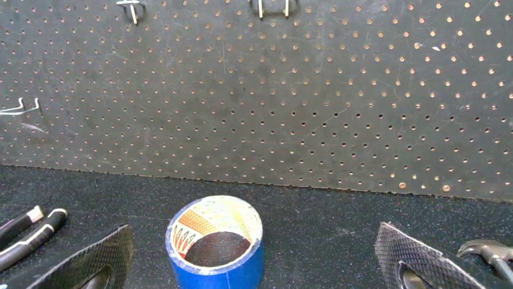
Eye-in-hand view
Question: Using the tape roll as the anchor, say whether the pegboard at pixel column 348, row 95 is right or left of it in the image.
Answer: right

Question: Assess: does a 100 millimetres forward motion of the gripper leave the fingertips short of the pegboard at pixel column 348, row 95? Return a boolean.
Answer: True

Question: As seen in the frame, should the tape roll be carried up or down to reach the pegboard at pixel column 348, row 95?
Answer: up

